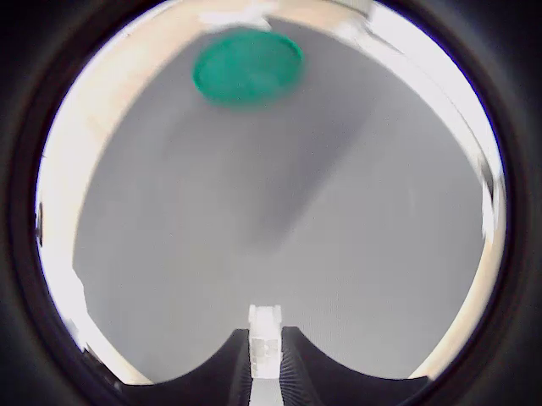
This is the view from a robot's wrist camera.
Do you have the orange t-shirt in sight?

no

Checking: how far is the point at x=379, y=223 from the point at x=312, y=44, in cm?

15.7 cm

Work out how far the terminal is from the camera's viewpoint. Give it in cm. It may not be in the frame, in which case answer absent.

absent

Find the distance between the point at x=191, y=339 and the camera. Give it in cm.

13.5 cm

